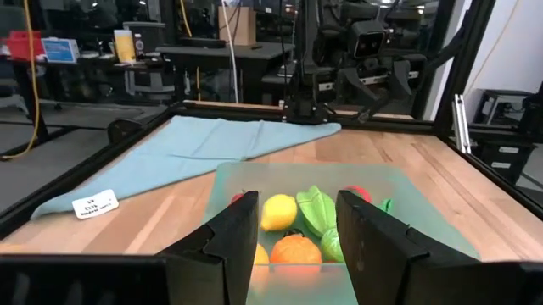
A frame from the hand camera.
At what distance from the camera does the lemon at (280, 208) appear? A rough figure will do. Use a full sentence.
The range from the camera to the lemon at (280, 208) is 0.34 metres.
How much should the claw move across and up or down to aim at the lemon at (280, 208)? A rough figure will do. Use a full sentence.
Aiming the tool tip at the lemon at (280, 208) without moving forward requires 0.00 metres to the left and 0.12 metres down.
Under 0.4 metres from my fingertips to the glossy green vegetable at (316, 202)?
Yes
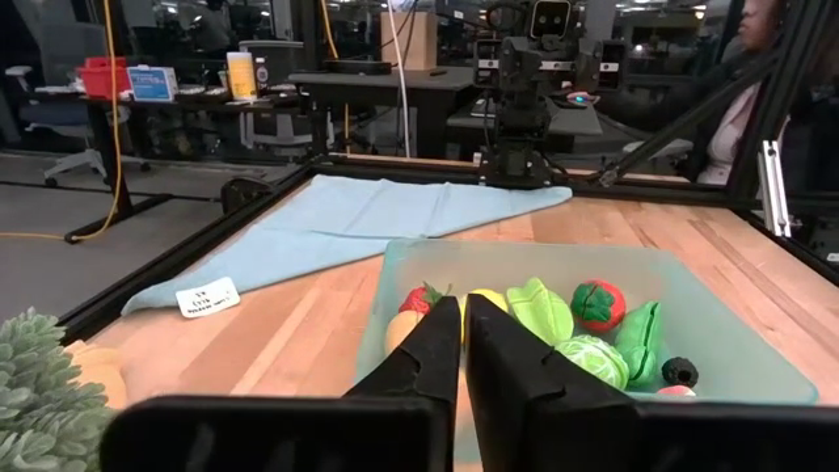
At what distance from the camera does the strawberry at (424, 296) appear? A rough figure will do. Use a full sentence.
The range from the camera to the strawberry at (424, 296) is 0.37 metres.
